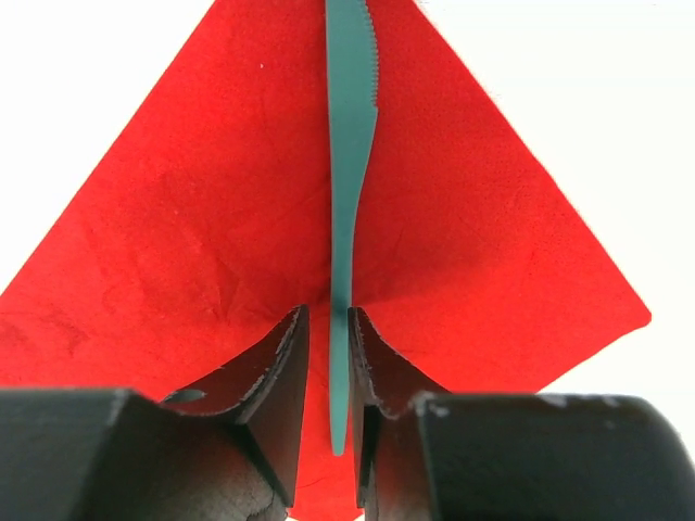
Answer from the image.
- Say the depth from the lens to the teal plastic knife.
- 4.4 inches
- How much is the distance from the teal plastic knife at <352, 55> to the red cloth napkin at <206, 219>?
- 2.5 inches
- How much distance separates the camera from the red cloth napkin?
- 5.2 inches
